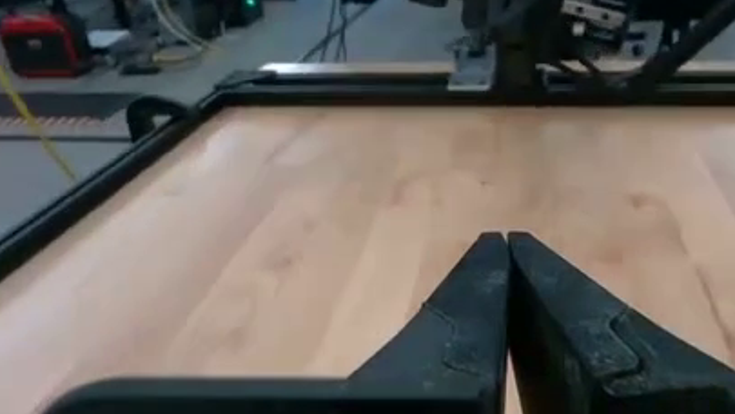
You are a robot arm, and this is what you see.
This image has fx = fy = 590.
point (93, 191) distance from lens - 57 cm
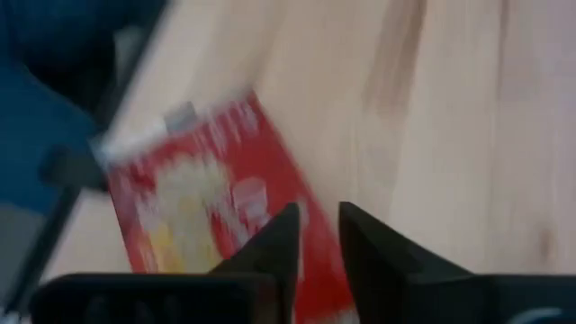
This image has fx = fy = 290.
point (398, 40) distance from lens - 18 cm
